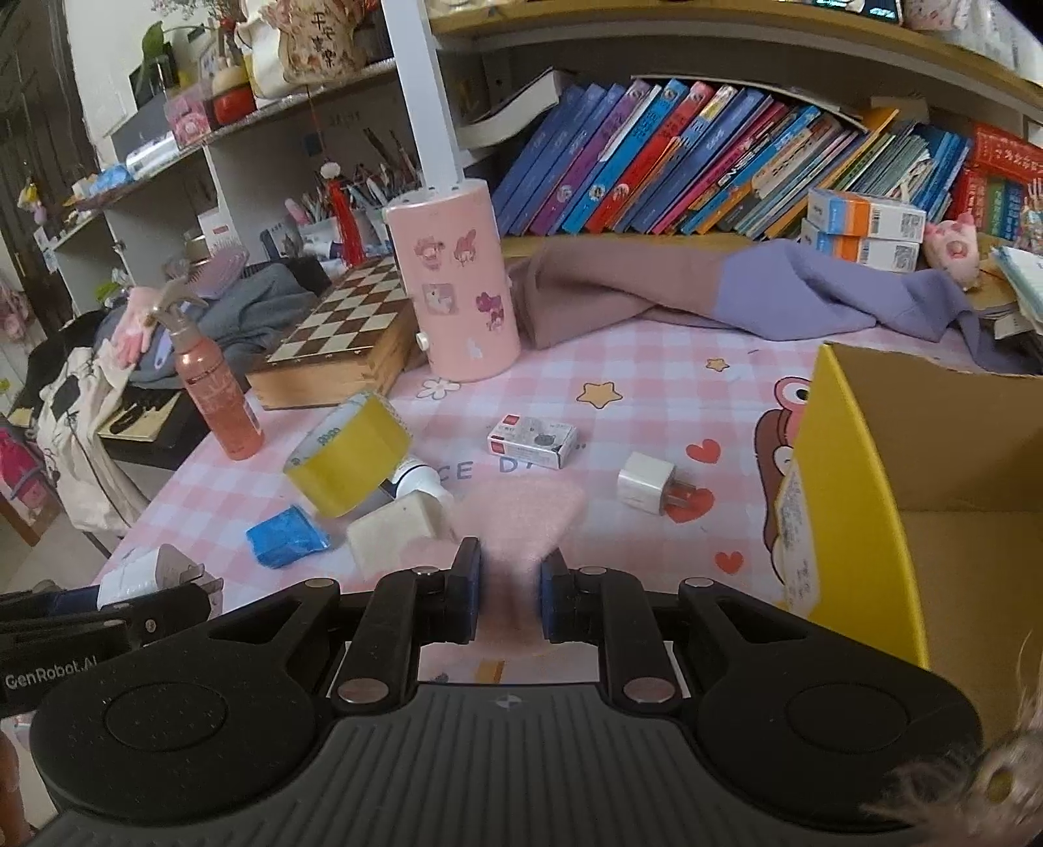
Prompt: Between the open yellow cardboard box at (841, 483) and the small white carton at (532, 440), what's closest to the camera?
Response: The open yellow cardboard box

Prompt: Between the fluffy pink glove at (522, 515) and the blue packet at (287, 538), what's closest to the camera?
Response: The fluffy pink glove

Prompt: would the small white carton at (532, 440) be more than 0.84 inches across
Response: Yes

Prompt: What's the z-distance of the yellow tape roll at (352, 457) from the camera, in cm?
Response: 28.6 centimeters

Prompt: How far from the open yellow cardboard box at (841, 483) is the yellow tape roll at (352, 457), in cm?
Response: 25.9 centimeters

